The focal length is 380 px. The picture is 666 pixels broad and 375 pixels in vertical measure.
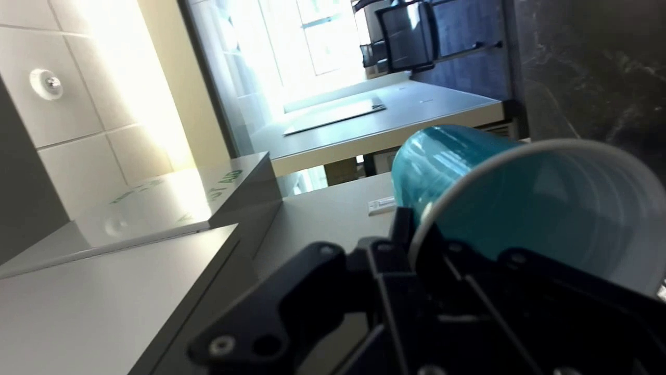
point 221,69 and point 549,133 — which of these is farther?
point 221,69

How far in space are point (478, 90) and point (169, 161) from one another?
260.2 centimetres

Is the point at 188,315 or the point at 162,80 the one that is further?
the point at 162,80

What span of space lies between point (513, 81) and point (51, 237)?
2.37 metres

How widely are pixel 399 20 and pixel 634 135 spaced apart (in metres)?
3.10

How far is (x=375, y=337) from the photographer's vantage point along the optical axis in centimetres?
9.0

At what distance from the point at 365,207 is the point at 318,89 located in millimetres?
4654

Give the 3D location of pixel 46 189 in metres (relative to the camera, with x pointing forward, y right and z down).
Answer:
(1.297, -0.982, 0.004)

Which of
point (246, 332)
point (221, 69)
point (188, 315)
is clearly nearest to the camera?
point (246, 332)

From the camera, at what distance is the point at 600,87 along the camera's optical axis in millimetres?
348

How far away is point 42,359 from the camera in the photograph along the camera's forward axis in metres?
0.37

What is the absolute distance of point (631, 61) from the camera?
0.30 metres

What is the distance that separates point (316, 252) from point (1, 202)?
1399 millimetres

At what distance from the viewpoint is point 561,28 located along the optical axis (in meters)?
0.39

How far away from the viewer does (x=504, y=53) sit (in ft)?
7.82

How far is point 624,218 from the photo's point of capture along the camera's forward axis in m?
0.15

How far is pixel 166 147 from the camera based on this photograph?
325.4 cm

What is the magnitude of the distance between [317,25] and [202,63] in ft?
8.14

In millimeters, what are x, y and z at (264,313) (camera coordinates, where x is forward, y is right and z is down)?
(94, -18, 31)

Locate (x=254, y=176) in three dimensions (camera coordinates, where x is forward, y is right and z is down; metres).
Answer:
(0.890, -0.191, -0.028)

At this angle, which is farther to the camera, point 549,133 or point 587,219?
point 549,133

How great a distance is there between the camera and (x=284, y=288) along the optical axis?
0.339 ft

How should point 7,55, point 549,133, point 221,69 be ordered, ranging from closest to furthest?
point 549,133
point 7,55
point 221,69
